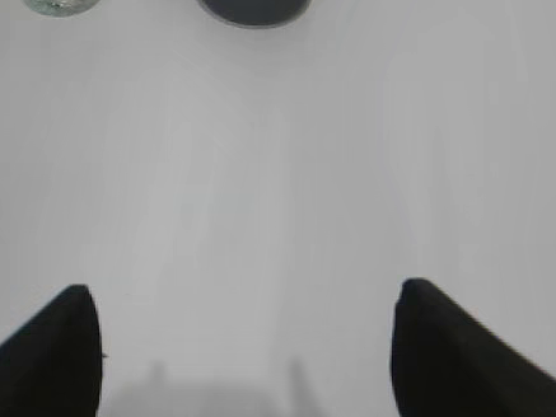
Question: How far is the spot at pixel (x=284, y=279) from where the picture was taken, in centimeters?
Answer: The camera is 32.1 cm from the spot at pixel (x=284, y=279).

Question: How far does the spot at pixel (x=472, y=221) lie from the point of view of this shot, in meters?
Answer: Roughly 0.350 m from the viewpoint.

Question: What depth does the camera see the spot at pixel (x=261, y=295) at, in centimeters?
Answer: Estimated at 31.5 cm.

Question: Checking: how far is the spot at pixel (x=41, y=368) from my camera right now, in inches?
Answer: 3.5 in or so.

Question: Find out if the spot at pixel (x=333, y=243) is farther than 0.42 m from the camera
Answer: Nope.

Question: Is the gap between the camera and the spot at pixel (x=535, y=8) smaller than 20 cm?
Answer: Nope.

